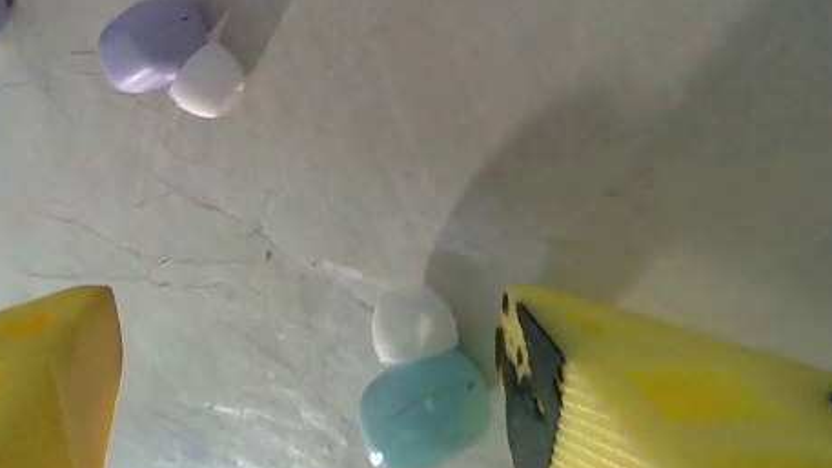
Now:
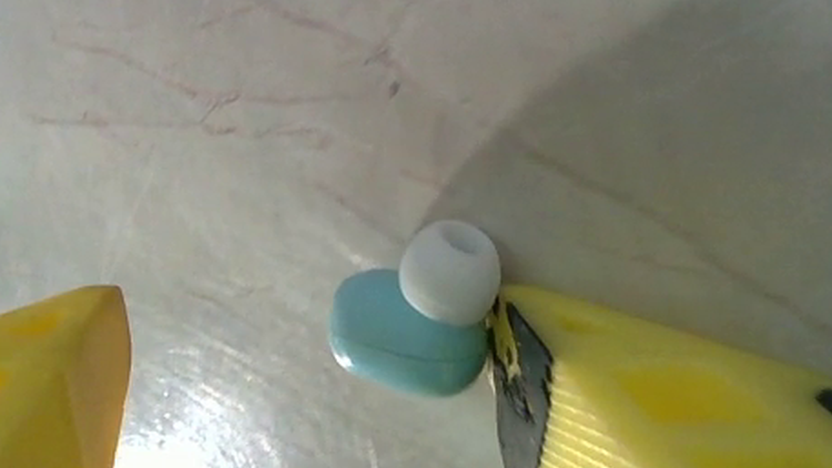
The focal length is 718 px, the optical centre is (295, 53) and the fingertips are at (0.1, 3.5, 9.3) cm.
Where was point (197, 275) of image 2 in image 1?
[158, 399]
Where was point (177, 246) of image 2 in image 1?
[141, 375]
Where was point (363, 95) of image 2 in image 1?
[250, 259]
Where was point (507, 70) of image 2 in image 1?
[334, 242]
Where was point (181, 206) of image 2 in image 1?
[140, 342]
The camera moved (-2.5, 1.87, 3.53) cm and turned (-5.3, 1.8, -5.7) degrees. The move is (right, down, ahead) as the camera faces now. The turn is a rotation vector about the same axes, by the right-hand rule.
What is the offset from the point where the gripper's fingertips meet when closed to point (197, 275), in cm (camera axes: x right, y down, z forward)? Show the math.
Match in image 1: (158, 399)
Lens distortion: small
Without the rotation = (158, 399) rotated by (5.3, -1.8, 5.7) degrees = (111, 307)
Shift in x = 111 − 197 = -86 px
Pixels from centre = 111 − 295 = -184 px
Depth = (focal length × move right − pixels from centre × move ahead) ÷ shift = (718 × (-2.5) − (-184) × 3.53) ÷ (-86) = (-1795 − (-649.52)) ÷ (-86) = -1145.48 ÷ (-86) = 13.3 cm
Right of the camera = (x − centre x) × depth ÷ focal length = (197 − 295) × 13.3 ÷ 718 = -1.8 cm
Down from the camera = (y − centre y) × depth ÷ focal length = (275 − 53) × 13.3 ÷ 718 = 4.1 cm
Offset = (right, down, depth) − fingertips = (-1.8, 4.1, 13.3) − (0.1, 3.5, 9.3) = (-1.9, 0.6, 4.0) cm
Between the fingers? no
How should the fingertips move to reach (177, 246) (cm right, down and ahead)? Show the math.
Match in image 1: (141, 375)
Lens distortion: small
Without the rotation = (141, 375) rotated by (5.3, -1.8, 5.7) degrees = (96, 283)
Shift in x = 96 − 177 = -81 px
Pixels from centre = 96 − 295 = -199 px
Depth = (focal length × move right − pixels from centre × move ahead) ÷ shift = (718 × (-2.5) − (-199) × 3.53) ÷ (-81) = (-1795 − (-702.47)) ÷ (-81) = -1092.53 ÷ (-81) = 13.5 cm
Right of the camera = (x − centre x) × depth ÷ focal length = (177 − 295) × 13.5 ÷ 718 = -2.2 cm
Down from the camera = (y − centre y) × depth ÷ focal length = (246 − 53) × 13.5 ÷ 718 = 3.6 cm
Offset = (right, down, depth) − fingertips = (-2.2, 3.6, 13.5) − (0.1, 3.5, 9.3) = (-2.3, 0.1, 4.2) cm
Between the fingers? no
